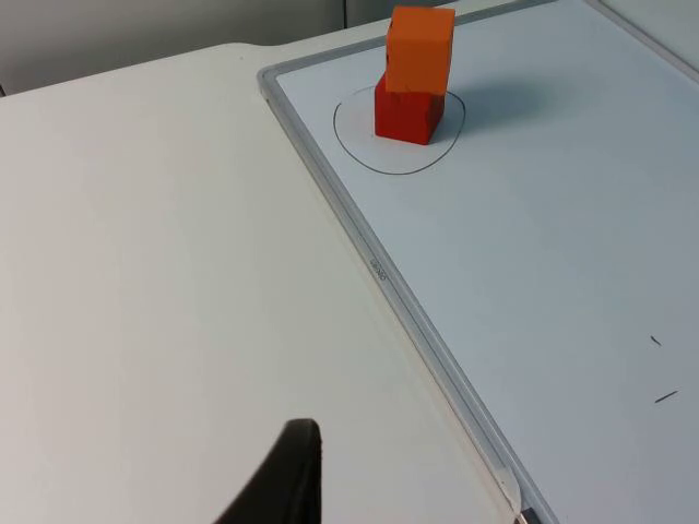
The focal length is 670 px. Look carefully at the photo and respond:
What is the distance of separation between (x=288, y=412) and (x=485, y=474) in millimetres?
128

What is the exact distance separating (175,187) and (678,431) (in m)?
0.428

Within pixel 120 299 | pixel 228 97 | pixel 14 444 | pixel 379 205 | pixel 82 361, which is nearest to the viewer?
pixel 14 444

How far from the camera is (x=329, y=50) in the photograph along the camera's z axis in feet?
2.342

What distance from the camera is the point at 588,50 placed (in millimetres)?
692

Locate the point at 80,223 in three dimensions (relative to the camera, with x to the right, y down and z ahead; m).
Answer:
(-0.225, -0.042, 0.557)

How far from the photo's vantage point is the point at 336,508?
0.391 m

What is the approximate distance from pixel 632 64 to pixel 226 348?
1.617ft

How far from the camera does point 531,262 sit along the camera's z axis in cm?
50.5

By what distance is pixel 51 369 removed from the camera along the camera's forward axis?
46.2 centimetres

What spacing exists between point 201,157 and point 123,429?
0.891 ft

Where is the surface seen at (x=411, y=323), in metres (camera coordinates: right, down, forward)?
(0.041, 0.035, 0.474)

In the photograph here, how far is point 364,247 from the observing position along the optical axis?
0.523 m

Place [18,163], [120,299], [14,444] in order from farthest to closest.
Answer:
[18,163] > [120,299] > [14,444]

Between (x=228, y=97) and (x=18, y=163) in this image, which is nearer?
(x=18, y=163)

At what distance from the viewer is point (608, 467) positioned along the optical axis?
1.306ft

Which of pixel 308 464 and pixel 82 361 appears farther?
pixel 82 361

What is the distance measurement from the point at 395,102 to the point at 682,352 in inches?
11.69

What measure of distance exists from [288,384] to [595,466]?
196 mm

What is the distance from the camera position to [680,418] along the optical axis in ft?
1.368

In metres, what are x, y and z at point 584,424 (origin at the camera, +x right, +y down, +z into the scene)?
(0.143, 0.093, 0.417)

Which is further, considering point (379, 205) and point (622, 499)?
point (379, 205)

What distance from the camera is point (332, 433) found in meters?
0.422
